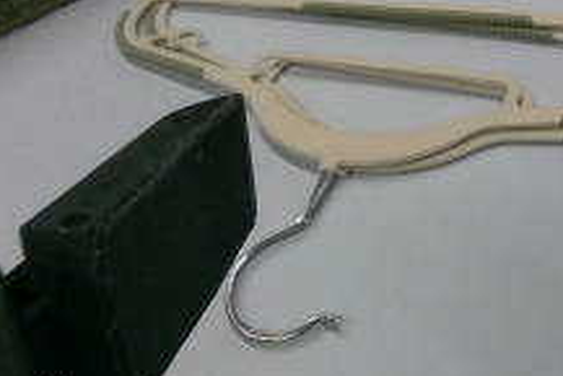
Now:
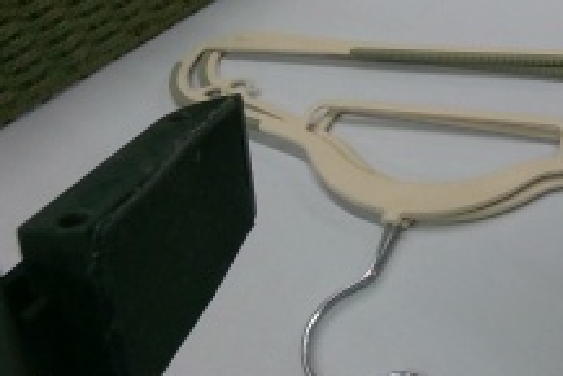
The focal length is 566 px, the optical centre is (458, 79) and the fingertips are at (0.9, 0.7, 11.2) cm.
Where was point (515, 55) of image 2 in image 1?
[467, 13]
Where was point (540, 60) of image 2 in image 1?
[493, 19]
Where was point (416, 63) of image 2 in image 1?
[368, 19]
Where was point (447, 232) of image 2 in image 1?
[384, 181]
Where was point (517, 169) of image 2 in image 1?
[459, 123]
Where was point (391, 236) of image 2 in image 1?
[327, 185]
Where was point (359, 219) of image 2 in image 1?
[295, 167]
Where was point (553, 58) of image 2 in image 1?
[506, 17]
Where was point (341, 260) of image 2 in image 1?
[273, 206]
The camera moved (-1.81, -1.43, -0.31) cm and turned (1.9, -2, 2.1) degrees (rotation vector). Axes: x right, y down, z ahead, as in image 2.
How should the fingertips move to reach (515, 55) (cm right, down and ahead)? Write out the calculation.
Match in image 1: (467, 13)
Lens distortion: small
With the camera's turn undone = (467, 13) rotated by (-1.9, 2, -2.1) degrees = (485, 31)
Shift in x = 485 - 515 = -30 px
Pixels from centre = 485 - 458 = 27 px
Depth = (focal length * move right - pixels from centre * move ahead) / shift = (566 * (-1.81) - 27 * (-0.31)) / (-30) = (-1024.46 - (-8.37)) / (-30) = -1016.09 / (-30) = 33.9 cm
Right of the camera = (x - centre x) * depth / focal length = (515 - 458) * 33.9 / 566 = 3.4 cm
Down from the camera = (y - centre y) * depth / focal length = (55 - 79) * 33.9 / 566 = -1.4 cm
Offset = (right, down, depth) - fingertips = (3.4, -1.4, 33.9) - (0.9, 0.7, 11.2) = (2.5, -2.1, 22.7) cm
Between the fingers? no
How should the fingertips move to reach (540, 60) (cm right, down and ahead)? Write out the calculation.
Match in image 1: (493, 19)
Lens distortion: small
With the camera's turn undone = (493, 19) rotated by (-1.9, 2, -2.1) degrees = (511, 36)
Shift in x = 511 - 540 = -29 px
Pixels from centre = 511 - 458 = 53 px
Depth = (focal length * move right - pixels from centre * move ahead) / shift = (566 * (-1.81) - 53 * (-0.31)) / (-29) = (-1024.46 - (-16.43)) / (-29) = -1008.03 / (-29) = 34.8 cm
Right of the camera = (x - centre x) * depth / focal length = (540 - 458) * 34.8 / 566 = 5.0 cm
Down from the camera = (y - centre y) * depth / focal length = (60 - 79) * 34.8 / 566 = -1.2 cm
Offset = (right, down, depth) - fingertips = (5.0, -1.2, 34.8) - (0.9, 0.7, 11.2) = (4.1, -1.9, 23.6) cm
Between the fingers? no
